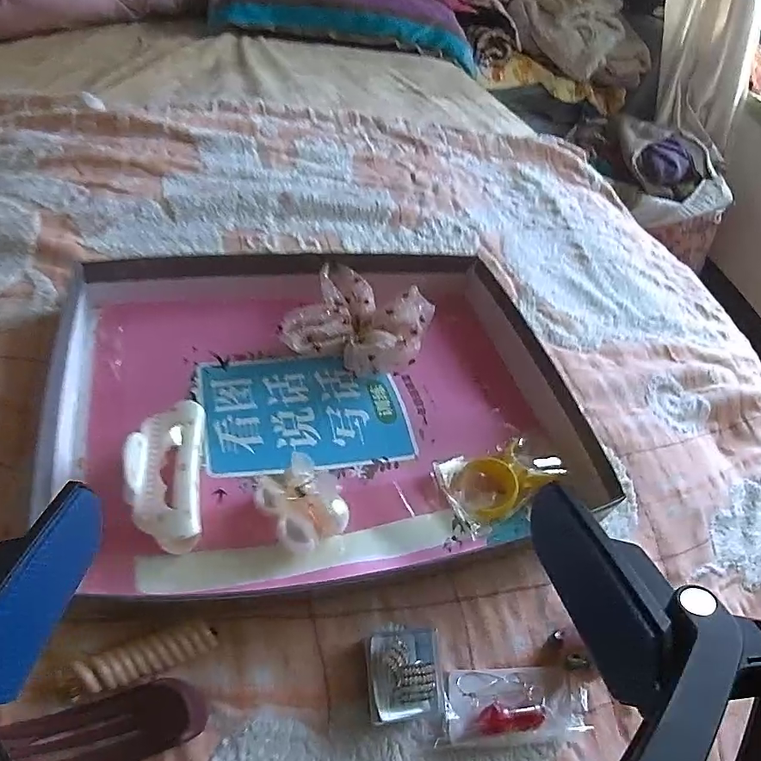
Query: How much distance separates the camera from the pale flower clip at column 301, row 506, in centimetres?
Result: Estimated at 24.1 centimetres.
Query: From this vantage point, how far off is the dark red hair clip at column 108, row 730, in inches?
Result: The dark red hair clip at column 108, row 730 sits about 6.6 inches away.
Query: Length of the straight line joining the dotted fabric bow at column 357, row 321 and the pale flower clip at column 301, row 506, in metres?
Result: Close to 0.142 metres.
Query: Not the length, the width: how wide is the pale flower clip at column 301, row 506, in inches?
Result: I'd say 1.4 inches.
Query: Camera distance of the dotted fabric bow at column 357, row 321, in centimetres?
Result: 34.5 centimetres, roughly.
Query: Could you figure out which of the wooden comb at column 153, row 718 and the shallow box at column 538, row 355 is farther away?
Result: The shallow box is the more distant one.
